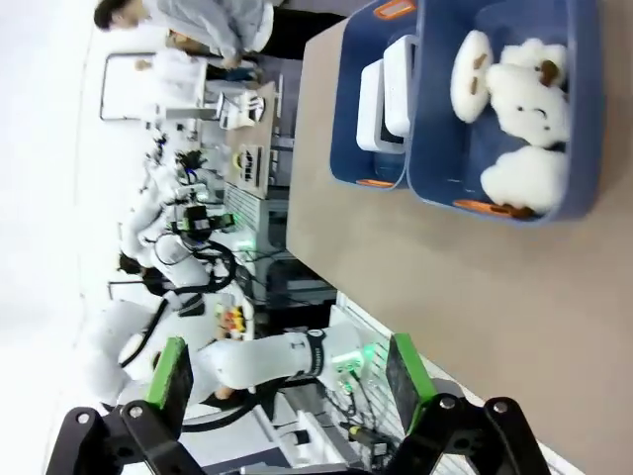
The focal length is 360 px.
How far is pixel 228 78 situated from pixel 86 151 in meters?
2.141

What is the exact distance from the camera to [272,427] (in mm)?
1193

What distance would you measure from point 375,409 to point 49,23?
5403 millimetres

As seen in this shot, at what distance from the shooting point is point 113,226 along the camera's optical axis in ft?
14.035

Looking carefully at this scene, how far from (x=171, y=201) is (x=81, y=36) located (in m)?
3.720

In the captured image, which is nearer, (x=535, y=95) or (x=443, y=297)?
(x=535, y=95)

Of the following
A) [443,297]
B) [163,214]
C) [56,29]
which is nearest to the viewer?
[443,297]

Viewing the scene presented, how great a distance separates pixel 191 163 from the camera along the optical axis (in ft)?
6.326

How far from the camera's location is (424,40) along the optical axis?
0.356 m

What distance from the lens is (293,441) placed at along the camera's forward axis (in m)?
1.159

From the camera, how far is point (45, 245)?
3.784 meters

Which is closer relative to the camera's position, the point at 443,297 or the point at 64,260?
the point at 443,297

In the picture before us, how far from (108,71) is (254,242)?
3779 mm

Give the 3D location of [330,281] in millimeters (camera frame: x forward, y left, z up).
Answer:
(780, -30, -81)

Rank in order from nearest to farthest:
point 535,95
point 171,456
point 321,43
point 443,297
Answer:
point 171,456 < point 535,95 < point 443,297 < point 321,43

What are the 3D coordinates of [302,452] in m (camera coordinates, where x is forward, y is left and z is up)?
(1.109, 0.052, -0.730)

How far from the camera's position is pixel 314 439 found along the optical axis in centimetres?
107.0

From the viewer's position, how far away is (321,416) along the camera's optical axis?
1.129m

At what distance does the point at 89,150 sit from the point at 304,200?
432.0 cm

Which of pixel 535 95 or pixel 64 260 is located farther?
pixel 64 260

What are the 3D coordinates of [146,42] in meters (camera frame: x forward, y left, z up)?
(3.925, 2.305, 2.736)

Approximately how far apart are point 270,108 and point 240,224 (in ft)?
2.487

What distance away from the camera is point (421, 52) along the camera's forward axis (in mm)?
359
